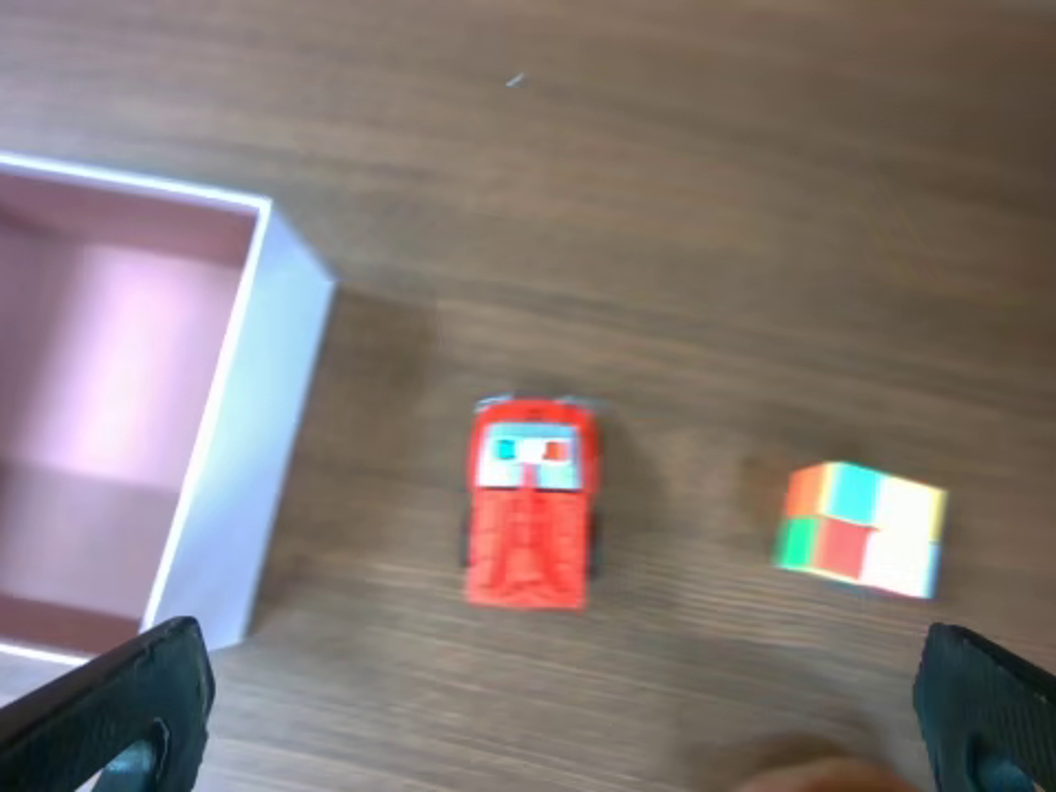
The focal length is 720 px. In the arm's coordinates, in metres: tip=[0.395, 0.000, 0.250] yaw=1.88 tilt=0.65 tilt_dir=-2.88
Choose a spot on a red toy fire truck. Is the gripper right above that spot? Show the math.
Red toy fire truck: pixel (535, 452)
Going straight down, the gripper lands at: (553, 588)
Offset right in the picture ≈ -0.008 m
Offset up in the picture ≈ 0.055 m
Picture right, in the arm's axes = (cos(yaw), sin(yaw)) = (cos(1.88), sin(1.88)) = (-0.304, 0.953)
Picture up, in the arm's axes = (-sin(yaw), cos(yaw)) = (-0.953, -0.304)
Move = offset right × picture right + offset up × picture up = -0.008 × (-0.304, 0.953) + 0.055 × (-0.953, -0.304) = (-0.050, -0.024) m
Target = tip + move = (0.395, 0.000) + (-0.050, -0.024) = (0.345, -0.024) m
Distance to move = √((-0.050)² + (-0.024)²) = 0.055 m
Lined up (within 0.02 m)? 0.055 ≥ 0.02, so no
